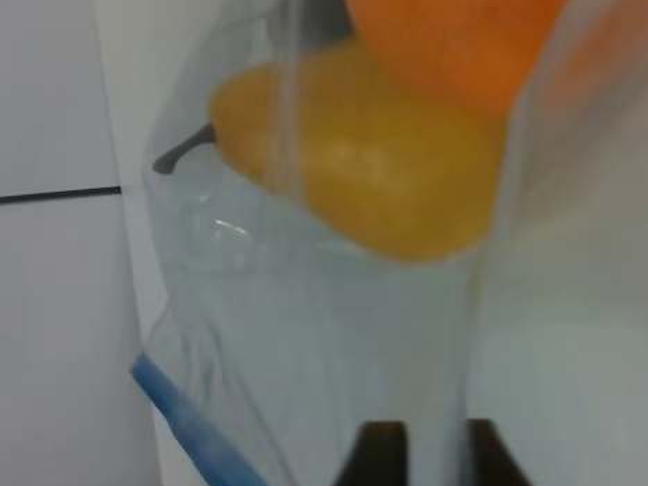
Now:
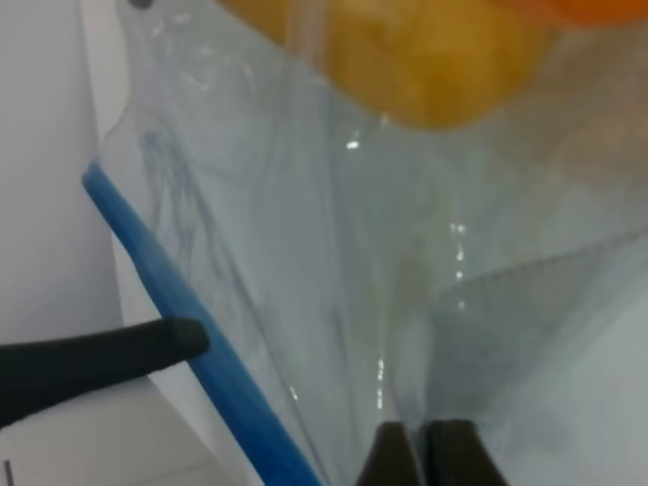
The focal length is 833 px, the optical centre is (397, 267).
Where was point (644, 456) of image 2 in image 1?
out of view
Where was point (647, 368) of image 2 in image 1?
out of view
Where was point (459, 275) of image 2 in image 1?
hidden
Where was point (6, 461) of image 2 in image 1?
out of view
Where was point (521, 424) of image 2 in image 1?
out of view
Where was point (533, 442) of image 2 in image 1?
out of view
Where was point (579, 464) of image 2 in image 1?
out of view
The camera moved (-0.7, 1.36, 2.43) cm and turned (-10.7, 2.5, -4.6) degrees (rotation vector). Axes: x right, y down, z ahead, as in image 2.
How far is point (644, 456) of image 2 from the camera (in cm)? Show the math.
In image 1: out of view, so can't triangulate
Depth by eye ≈ 23.9 cm
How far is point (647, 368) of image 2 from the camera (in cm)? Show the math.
In image 1: out of view, so can't triangulate
Depth by eye ≈ 23.3 cm
